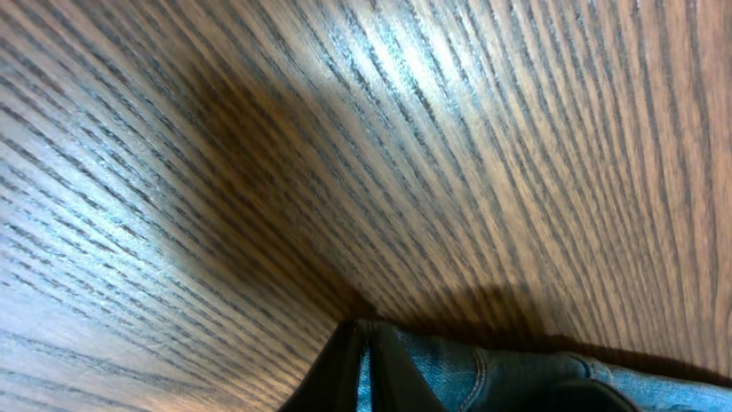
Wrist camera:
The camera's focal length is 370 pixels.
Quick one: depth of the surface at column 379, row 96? 6.9 cm
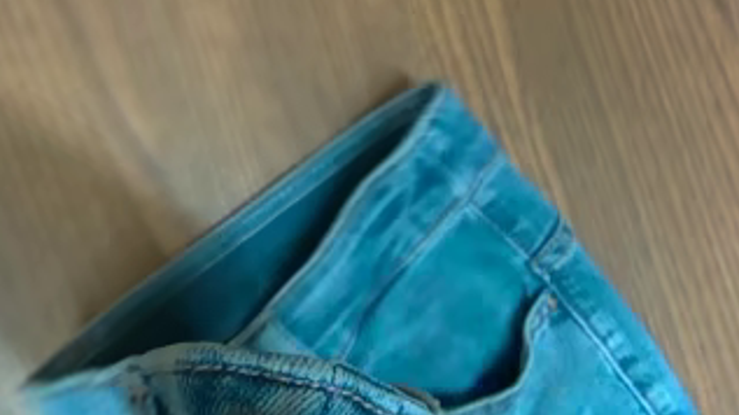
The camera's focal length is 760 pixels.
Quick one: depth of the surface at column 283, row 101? 30.2 cm
